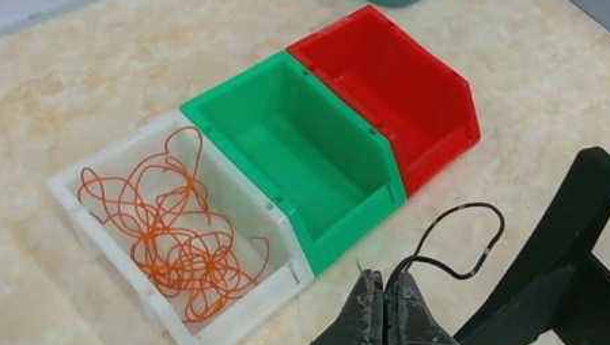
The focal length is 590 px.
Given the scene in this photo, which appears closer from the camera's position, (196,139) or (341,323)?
(341,323)

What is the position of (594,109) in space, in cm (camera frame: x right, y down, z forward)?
(35.8, -7.9, 68.9)

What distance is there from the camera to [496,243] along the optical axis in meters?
0.57

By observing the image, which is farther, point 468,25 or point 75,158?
point 468,25

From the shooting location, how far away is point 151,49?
26.23 inches

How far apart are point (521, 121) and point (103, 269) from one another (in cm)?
46.7

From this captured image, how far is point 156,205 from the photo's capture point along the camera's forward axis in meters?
0.53

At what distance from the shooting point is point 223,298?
500mm

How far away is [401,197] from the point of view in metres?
0.55

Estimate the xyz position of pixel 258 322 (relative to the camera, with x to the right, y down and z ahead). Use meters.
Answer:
(-0.035, 0.120, 0.472)

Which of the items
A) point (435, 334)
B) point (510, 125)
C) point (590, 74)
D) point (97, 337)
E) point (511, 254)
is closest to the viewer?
point (435, 334)

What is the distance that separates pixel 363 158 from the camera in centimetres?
55.2

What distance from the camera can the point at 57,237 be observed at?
53.1 cm

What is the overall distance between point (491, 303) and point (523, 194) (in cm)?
40.0

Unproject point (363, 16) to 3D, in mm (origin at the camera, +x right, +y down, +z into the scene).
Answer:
(63, -161, 616)

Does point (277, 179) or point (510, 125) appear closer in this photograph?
point (277, 179)

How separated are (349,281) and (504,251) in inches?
6.37

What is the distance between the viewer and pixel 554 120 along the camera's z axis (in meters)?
0.67

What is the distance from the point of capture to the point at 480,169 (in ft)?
2.03

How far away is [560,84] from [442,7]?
0.18 meters

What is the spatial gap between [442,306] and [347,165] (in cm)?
16.4

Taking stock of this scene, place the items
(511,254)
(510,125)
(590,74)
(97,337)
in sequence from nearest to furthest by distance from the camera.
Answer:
1. (97,337)
2. (511,254)
3. (510,125)
4. (590,74)

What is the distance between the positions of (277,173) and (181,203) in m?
0.10
